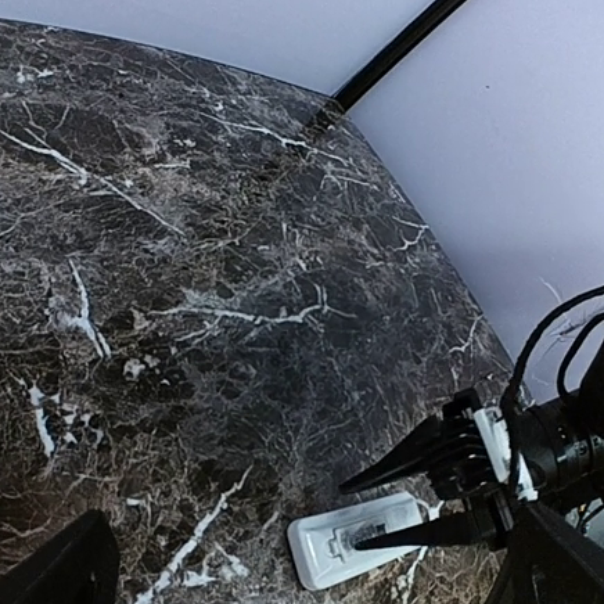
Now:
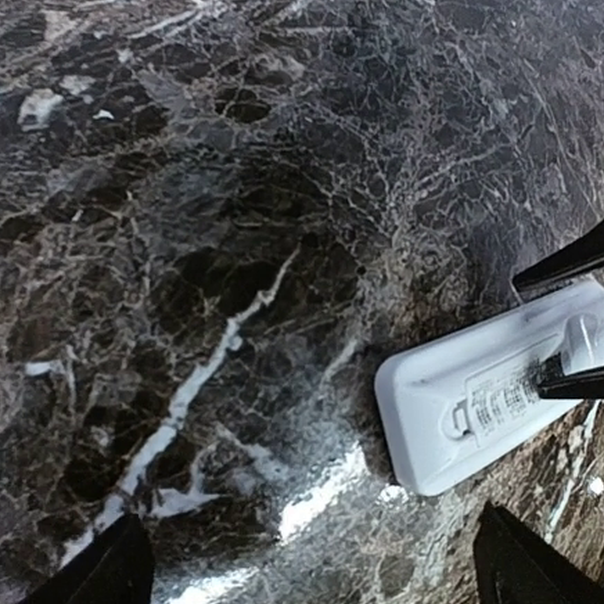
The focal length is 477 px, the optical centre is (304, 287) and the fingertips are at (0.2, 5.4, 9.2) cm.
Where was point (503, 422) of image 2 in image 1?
[357, 552]
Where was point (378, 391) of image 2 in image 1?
[289, 536]
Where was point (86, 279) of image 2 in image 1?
[158, 463]
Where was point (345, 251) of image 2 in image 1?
[273, 469]
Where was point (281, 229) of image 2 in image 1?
[245, 455]
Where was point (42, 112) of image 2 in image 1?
[135, 372]
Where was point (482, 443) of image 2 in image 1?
[346, 562]
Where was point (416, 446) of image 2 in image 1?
[311, 559]
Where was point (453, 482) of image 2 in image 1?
[331, 583]
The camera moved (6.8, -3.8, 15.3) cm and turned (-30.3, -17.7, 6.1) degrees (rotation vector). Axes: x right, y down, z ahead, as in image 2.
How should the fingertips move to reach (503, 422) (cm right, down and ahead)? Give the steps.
Match in image 1: (357, 552)
Lens distortion: too large to triangulate
Depth ≈ 14.7 cm
Right of the camera ≈ 6.7 cm
Down from the camera ≈ 4.6 cm
From the fingertips = (right, down, depth) - fingertips = (6.7, 4.6, 14.7) - (0.2, 5.4, 9.2) = (6.5, -0.8, 5.5) cm
Is that point where the fingertips would close? no
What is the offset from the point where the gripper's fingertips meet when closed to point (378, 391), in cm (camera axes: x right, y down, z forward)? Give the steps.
Match in image 1: (289, 536)
Lens distortion: too large to triangulate
Depth ≈ 14.7 cm
Right of the camera ≈ 2.4 cm
Down from the camera ≈ 3.3 cm
From the fingertips = (right, down, depth) - fingertips = (2.4, 3.3, 14.7) - (0.2, 5.4, 9.2) = (2.2, -2.1, 5.5) cm
Is that point where the fingertips would close? no
